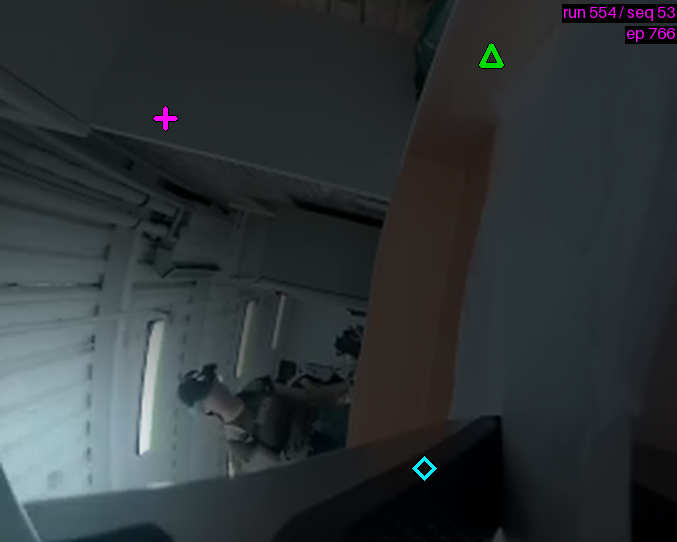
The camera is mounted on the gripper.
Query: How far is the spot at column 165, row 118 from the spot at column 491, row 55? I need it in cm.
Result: 46.7 centimeters
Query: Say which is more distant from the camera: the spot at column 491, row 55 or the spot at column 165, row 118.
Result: the spot at column 165, row 118
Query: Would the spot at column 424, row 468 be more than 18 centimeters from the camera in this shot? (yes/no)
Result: no
